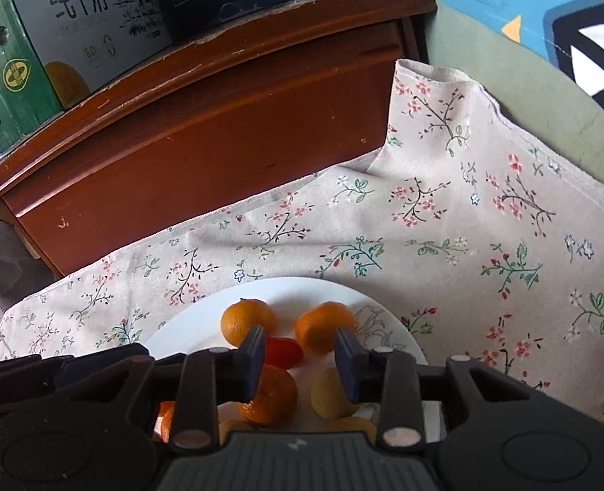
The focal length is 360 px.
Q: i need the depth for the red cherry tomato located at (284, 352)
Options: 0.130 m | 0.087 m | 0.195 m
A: 0.195 m
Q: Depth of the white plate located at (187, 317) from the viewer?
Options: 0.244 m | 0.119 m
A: 0.244 m
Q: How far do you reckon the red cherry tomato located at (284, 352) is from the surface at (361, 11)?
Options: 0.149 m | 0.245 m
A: 0.245 m
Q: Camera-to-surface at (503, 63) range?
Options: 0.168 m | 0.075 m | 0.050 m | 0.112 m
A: 0.168 m
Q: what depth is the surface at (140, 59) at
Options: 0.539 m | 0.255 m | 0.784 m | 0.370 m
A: 0.370 m
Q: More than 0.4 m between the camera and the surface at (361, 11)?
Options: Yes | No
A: No
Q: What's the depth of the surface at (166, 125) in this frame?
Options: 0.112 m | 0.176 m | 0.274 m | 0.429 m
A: 0.274 m
